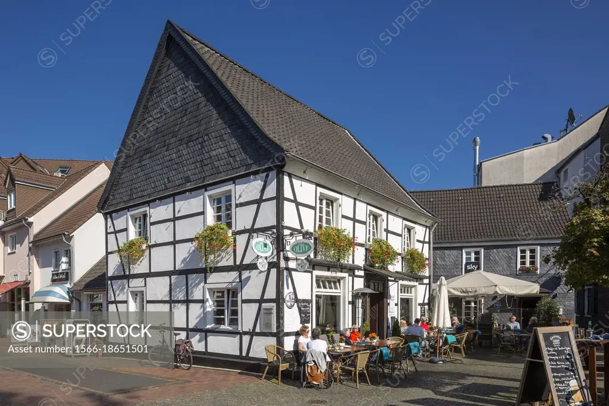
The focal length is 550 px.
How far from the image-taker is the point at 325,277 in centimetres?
1461

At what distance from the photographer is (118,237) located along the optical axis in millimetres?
18688

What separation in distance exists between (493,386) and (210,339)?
7.08 meters

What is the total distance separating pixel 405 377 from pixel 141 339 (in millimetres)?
8768

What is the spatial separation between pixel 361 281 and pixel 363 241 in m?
1.22

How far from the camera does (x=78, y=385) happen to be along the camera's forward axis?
39.1 ft

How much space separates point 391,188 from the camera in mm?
20531

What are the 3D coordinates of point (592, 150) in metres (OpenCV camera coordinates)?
(13.46, -2.46, 25.81)

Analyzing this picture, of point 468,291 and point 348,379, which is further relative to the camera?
point 468,291

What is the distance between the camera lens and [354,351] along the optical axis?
12758 mm

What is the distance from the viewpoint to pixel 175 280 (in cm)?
1598

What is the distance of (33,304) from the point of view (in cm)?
2655

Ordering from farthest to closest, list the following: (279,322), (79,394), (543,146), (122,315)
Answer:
(543,146)
(122,315)
(279,322)
(79,394)

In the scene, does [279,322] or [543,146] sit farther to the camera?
[543,146]

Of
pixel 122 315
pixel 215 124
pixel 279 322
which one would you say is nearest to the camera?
pixel 279 322

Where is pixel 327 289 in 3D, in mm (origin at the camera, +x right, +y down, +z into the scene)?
(612, 2298, 14742)

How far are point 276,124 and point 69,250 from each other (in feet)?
44.9

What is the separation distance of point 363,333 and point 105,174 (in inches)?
741

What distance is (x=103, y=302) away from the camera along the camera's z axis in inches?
817

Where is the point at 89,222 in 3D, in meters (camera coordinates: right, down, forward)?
(-9.41, 0.85, 24.14)

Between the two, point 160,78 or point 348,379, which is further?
point 160,78

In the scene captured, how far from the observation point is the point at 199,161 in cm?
1568

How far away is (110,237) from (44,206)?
9768mm
